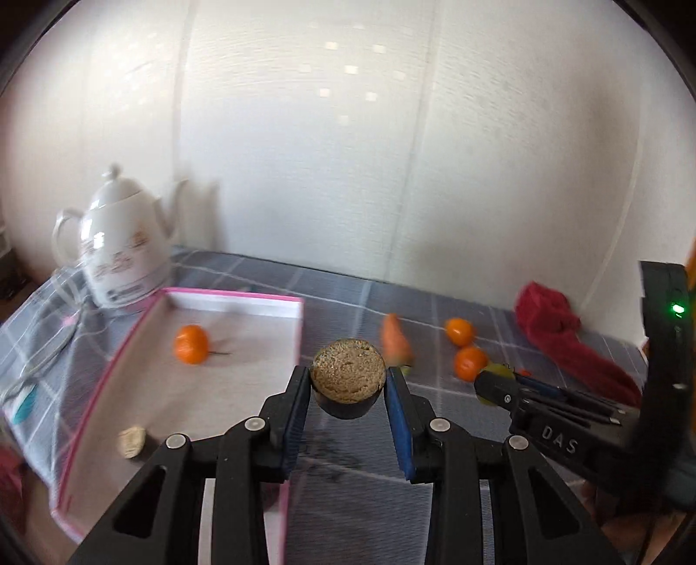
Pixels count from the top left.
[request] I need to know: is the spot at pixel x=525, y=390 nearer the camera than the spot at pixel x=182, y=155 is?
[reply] yes
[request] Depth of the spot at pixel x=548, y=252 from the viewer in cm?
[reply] 33.4
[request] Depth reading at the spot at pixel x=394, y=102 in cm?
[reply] 26.8
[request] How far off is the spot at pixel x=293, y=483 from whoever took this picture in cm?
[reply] 16.8
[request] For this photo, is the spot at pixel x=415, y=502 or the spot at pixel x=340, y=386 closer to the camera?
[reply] spot at pixel x=340, y=386
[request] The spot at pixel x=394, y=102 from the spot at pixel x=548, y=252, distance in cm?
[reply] 32.3
